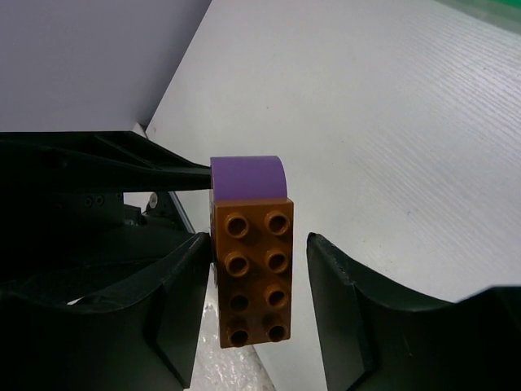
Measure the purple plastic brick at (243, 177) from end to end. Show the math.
True size ≈ 3.0 cm
Edge pixels: (212, 179), (284, 176)
Size in the image = √((284 - 212)² + (179 - 176)²) = 72 px
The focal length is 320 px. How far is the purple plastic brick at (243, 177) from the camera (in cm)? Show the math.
Distance from the camera = focal length · true size / size in the image = 320 · 3.0 / 72 = 13.3 cm
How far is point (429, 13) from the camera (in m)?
0.309
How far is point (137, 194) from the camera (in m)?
0.682
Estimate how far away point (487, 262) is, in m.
0.257
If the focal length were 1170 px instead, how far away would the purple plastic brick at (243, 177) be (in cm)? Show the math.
Distance from the camera = focal length · true size / size in the image = 1170 · 3.0 / 72 = 48.8 cm
